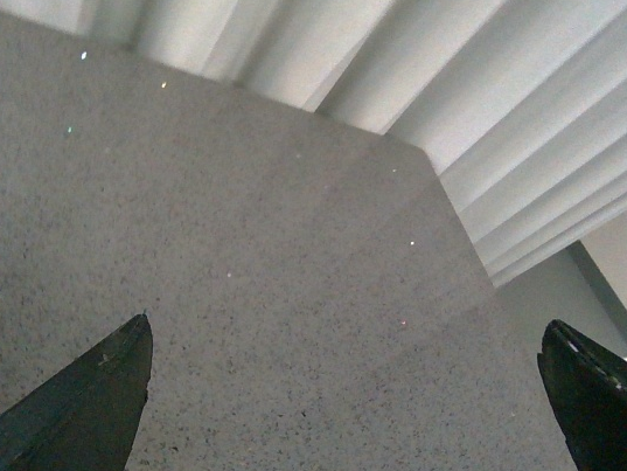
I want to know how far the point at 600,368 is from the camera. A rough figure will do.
I'd say 3 inches.
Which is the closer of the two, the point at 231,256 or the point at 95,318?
The point at 95,318 is nearer.
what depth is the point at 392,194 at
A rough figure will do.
I'd say 26 inches.
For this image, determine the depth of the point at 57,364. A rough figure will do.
11 inches or so.
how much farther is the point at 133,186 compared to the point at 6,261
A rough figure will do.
Around 4 inches deeper.
